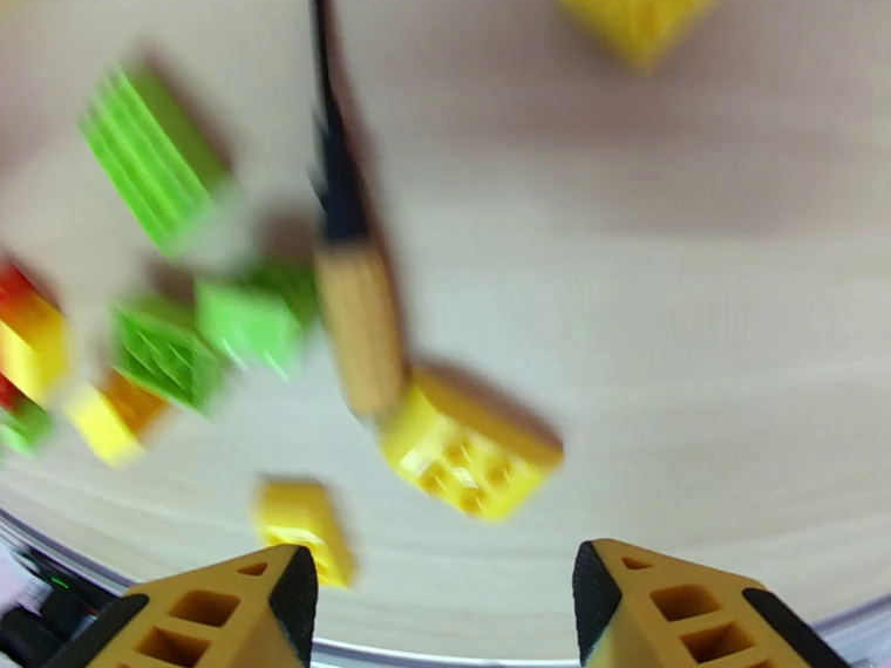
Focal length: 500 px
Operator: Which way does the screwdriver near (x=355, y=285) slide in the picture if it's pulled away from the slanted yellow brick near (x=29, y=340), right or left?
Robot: Right
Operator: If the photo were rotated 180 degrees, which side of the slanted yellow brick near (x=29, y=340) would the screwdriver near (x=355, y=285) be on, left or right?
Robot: Left
